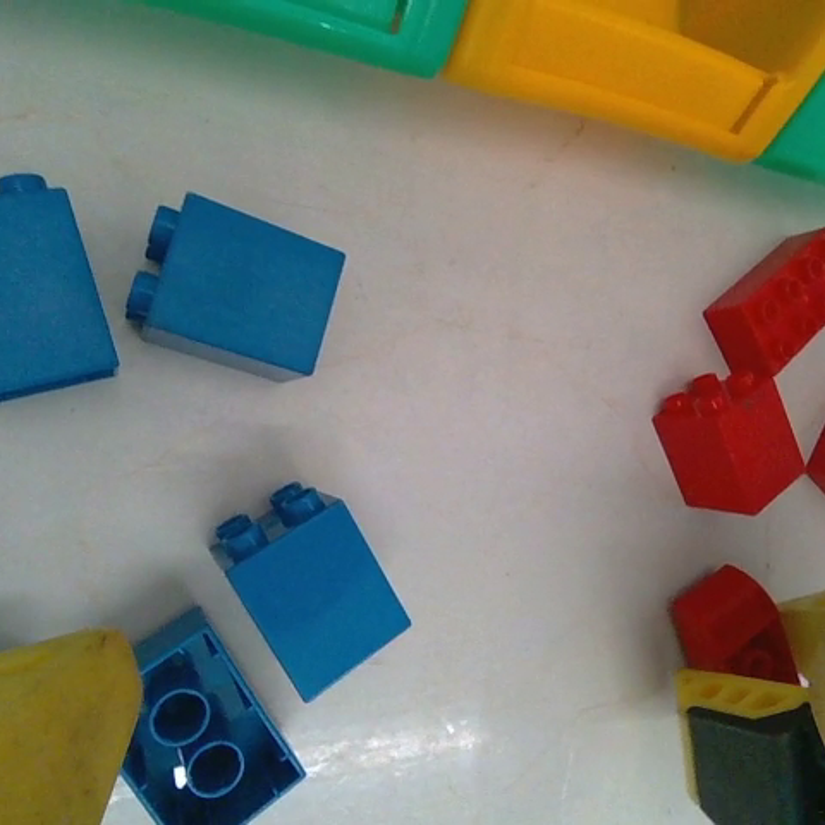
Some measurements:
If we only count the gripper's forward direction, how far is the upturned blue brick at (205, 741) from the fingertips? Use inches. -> I'd say 1.6 inches.
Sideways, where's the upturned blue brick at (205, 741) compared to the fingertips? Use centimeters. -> Should be 6.2 centimeters left.
